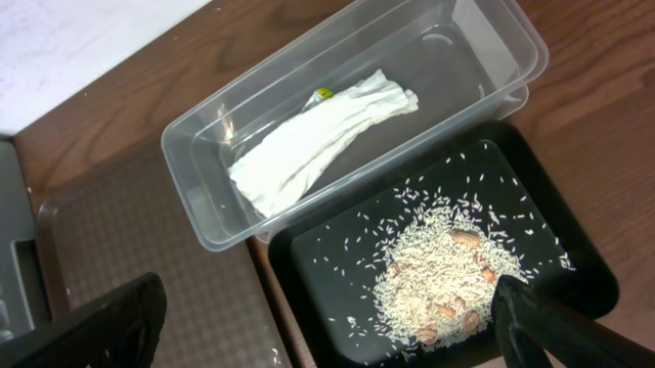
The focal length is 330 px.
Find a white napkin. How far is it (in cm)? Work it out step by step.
Location: (273, 174)
Edge pixels: (245, 196), (394, 82)
Size in pixels = sqrt((394 - 245)**2 + (196 - 82)**2) = 188 px
Actual size ~ 19.6 cm
Distance from the camera = focal length * actual size / size in pixels = 330 * 19.6 / 188 = 34.4 cm
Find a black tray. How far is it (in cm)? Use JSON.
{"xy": [323, 292], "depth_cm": 36.4}
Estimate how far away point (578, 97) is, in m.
0.32
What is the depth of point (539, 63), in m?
0.24
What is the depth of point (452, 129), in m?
0.28
